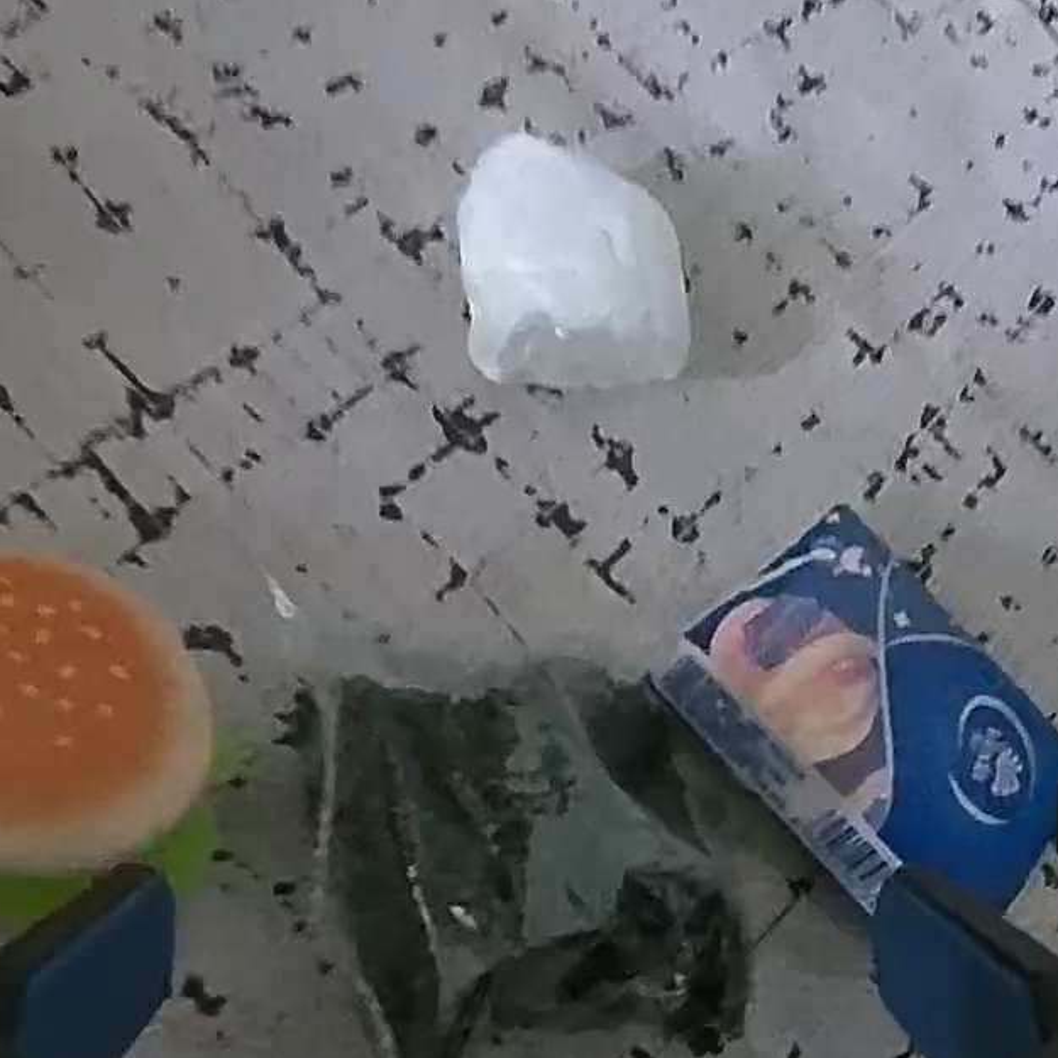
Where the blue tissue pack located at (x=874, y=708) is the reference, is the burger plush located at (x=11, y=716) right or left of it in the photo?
left
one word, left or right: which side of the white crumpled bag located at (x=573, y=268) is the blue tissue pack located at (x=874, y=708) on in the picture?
right
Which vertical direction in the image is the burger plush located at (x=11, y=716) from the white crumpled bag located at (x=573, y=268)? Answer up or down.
down
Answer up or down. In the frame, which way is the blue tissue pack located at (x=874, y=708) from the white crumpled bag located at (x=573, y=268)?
down
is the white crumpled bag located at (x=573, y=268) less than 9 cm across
Yes
